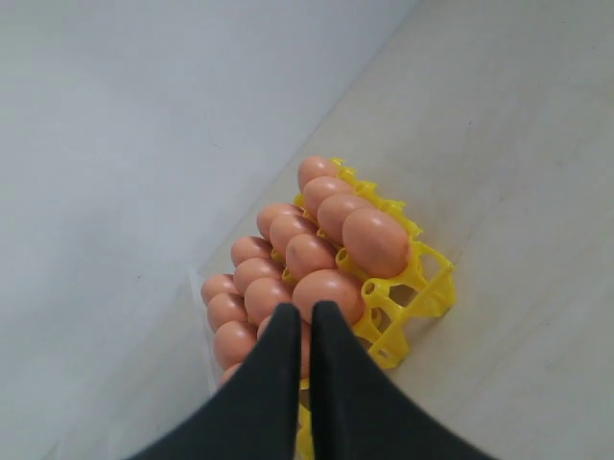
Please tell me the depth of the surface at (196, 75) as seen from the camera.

It's 607 millimeters away.

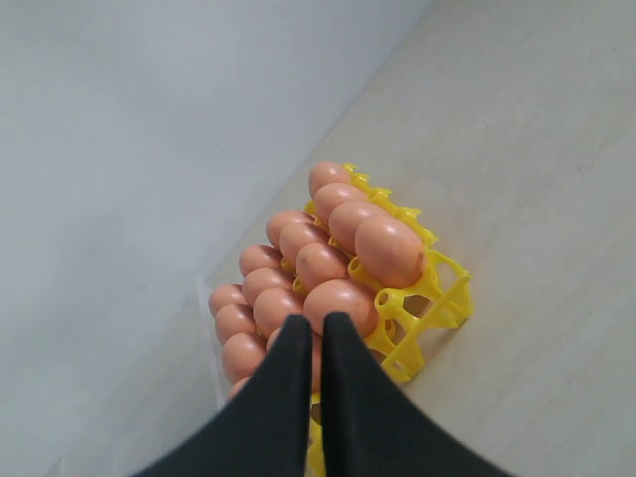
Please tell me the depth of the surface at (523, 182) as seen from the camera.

It's 347 millimeters away.

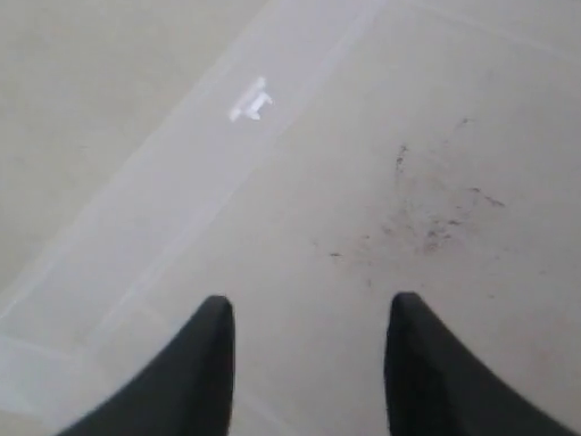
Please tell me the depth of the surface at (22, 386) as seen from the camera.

It's 297 millimeters away.

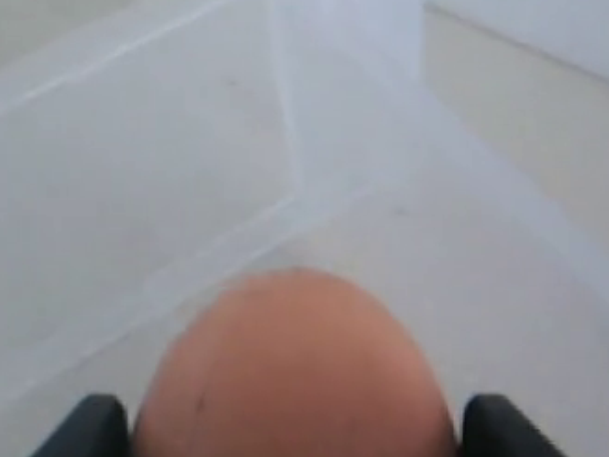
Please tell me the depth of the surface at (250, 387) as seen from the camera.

It's 99 millimeters away.

